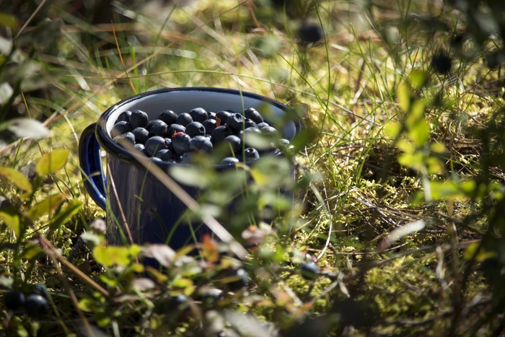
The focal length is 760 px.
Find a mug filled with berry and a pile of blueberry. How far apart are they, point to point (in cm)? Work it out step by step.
Mug filled with berry: pixel (169, 148), depth ~ 34.0 cm
Pile of blueberry: pixel (195, 133), depth ~ 34.4 cm
Offset across the image ~ 1.3 cm
Depth offset = 34.4 - 34.0 = 0.4 cm
Straight-line distance = sqrt(offset across the image**2 + depth offset**2) = sqrt(1.3**2 + 0.4**2) = 1.4 cm
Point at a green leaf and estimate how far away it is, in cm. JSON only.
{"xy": [115, 255], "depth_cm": 27.1}
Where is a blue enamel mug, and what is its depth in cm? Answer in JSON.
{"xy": [137, 182], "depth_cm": 31.6}
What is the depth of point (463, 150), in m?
0.406
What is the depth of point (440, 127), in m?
0.415
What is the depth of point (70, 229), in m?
0.387
